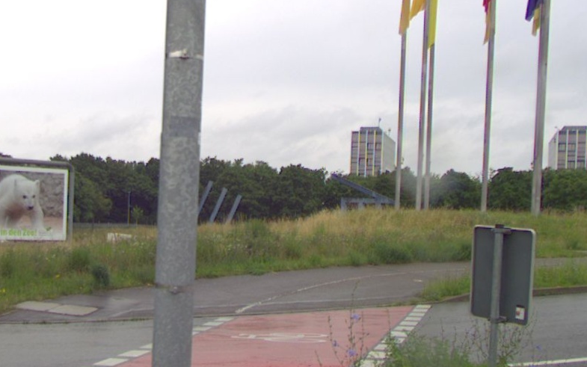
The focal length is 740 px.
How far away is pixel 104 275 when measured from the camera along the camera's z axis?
49.9 feet

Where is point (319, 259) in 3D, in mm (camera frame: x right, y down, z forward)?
(675, 2039, 21072)

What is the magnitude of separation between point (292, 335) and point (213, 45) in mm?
7440

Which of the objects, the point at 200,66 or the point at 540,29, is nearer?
the point at 200,66

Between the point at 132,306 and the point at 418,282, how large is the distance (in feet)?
25.2

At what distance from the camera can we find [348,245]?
79.8 ft

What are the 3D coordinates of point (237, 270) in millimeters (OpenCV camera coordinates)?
(-1415, 2097, 18657)

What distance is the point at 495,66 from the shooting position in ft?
168

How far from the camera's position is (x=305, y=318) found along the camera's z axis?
42.3 feet

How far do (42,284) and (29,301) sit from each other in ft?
5.42

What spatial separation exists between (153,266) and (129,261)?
3.21 ft

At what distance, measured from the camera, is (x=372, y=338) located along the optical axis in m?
10.1

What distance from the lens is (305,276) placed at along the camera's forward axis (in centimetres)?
1857

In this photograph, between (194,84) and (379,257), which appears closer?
(194,84)

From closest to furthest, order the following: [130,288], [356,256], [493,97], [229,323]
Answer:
[229,323] → [130,288] → [356,256] → [493,97]

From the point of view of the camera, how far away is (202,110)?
332 cm

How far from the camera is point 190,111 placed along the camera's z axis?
129 inches

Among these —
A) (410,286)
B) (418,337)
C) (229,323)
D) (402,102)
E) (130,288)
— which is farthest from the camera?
(402,102)

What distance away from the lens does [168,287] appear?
1590 cm

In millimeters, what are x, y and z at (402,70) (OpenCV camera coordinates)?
(6451, -6642, 48193)

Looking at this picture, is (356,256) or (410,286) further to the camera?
(356,256)

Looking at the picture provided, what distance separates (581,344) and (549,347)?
525 mm

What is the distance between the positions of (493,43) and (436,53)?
8029 mm
